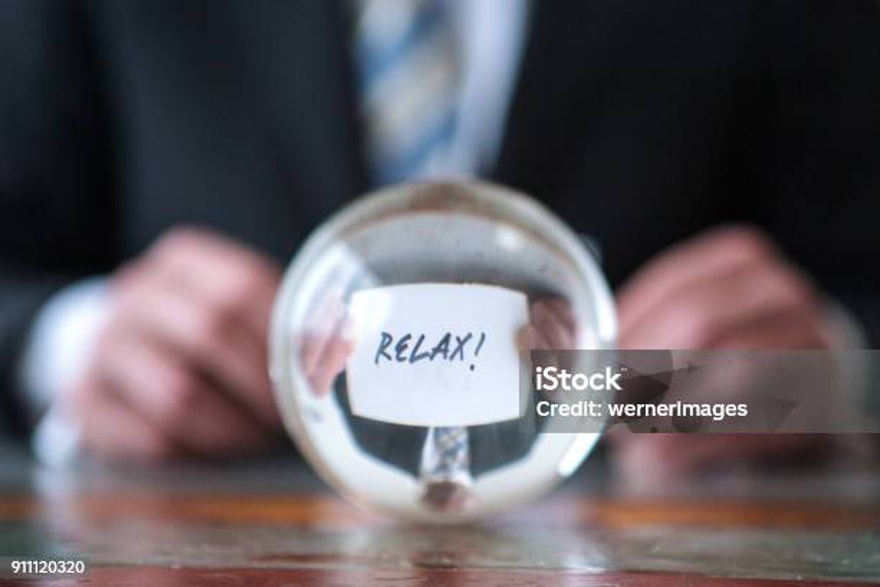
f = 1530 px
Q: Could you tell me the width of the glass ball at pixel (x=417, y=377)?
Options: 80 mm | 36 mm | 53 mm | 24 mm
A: 80 mm
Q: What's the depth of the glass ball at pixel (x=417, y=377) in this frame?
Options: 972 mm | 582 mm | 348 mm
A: 348 mm
